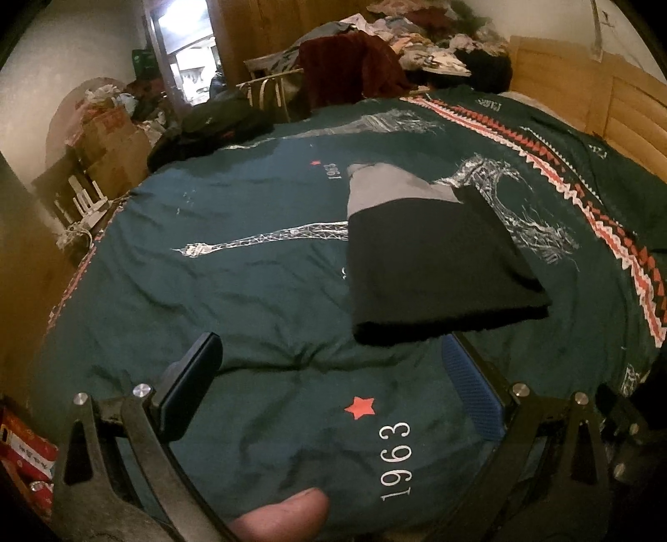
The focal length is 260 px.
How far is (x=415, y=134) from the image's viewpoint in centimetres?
67.2

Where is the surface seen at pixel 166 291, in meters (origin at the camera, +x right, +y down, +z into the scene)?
(-0.263, 0.041, 0.354)

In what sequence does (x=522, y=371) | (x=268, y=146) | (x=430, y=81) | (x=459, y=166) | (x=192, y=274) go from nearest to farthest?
1. (x=522, y=371)
2. (x=192, y=274)
3. (x=459, y=166)
4. (x=268, y=146)
5. (x=430, y=81)

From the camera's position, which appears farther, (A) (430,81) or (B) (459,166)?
(A) (430,81)

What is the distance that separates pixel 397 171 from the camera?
0.451 m

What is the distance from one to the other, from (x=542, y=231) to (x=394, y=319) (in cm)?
33.7

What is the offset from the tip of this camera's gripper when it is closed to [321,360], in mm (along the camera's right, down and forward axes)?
(-9, 68, 137)

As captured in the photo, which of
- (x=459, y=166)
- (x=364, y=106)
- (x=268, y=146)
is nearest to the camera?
(x=459, y=166)

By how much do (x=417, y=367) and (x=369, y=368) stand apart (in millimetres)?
51

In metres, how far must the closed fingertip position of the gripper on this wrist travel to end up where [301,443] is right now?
0.153

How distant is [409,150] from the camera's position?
23.65 inches

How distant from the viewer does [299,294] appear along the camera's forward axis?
1.089 ft

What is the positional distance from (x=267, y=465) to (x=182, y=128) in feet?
3.676

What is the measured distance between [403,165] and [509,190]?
0.249m

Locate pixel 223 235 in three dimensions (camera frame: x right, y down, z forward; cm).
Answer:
(-19.8, -5.7, 44.8)

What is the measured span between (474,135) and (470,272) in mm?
567

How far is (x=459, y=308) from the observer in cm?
25.6

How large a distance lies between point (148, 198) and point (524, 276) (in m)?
0.891

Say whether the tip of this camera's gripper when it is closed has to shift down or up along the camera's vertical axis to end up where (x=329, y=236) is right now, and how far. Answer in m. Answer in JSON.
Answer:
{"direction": "up", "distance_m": 0.081}

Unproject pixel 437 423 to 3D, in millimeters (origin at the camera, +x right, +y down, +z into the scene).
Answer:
(102, 149, 194)

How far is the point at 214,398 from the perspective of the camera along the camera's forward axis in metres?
0.236

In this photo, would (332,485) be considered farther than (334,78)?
No

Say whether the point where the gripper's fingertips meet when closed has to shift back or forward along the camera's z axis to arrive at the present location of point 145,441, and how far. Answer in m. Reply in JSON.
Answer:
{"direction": "back", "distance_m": 0.088}

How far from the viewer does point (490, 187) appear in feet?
1.420

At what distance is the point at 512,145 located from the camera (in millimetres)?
534

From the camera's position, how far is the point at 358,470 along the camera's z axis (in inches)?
6.95
